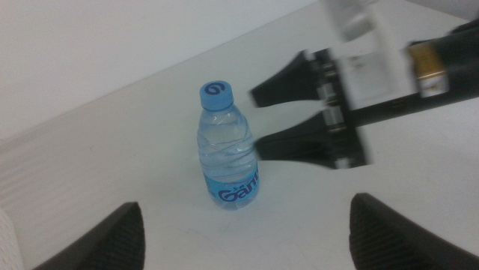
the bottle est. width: 2.4 in
